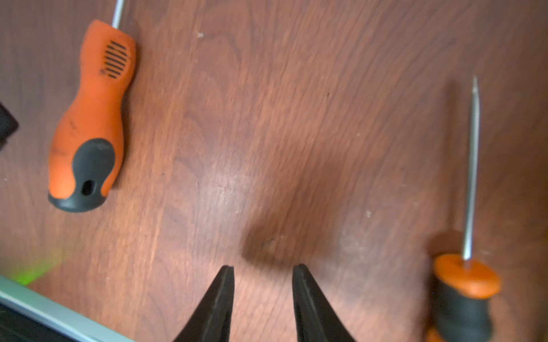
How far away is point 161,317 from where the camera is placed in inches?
4.89

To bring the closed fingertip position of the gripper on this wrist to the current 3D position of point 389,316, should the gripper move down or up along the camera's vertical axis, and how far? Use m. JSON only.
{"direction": "down", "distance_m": 0.024}

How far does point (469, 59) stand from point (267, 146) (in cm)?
8.6

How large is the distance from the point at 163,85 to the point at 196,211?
6.1cm

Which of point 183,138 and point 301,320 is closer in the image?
point 301,320

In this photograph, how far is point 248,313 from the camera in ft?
0.373

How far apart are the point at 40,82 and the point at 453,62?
7.52 inches

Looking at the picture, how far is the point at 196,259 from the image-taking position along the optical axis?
0.362ft

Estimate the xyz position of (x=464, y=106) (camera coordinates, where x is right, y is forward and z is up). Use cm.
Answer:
(8.2, 7.9, 2.4)

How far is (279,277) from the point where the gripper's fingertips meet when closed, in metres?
0.014

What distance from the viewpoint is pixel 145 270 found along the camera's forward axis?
0.384 feet

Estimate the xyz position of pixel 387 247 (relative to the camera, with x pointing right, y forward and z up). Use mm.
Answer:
(61, 95, -37)

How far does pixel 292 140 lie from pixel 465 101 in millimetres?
71

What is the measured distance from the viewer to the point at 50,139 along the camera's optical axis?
104mm

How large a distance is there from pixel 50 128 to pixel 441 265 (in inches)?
8.14

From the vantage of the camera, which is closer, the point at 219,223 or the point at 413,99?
the point at 413,99

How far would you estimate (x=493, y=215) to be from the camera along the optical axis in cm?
8.6

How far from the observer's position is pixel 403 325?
0.104m

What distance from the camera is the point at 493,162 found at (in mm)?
82

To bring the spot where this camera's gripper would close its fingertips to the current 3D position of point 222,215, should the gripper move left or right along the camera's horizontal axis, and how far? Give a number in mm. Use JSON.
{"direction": "left", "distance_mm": 23}

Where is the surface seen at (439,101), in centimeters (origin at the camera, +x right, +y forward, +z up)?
(7.2, 7.9, 2.6)

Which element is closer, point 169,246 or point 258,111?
point 258,111

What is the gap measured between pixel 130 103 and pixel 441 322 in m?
0.178

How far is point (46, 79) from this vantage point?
0.317ft

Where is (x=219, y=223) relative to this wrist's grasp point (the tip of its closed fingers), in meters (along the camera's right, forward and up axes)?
(-0.025, 0.008, 0.023)
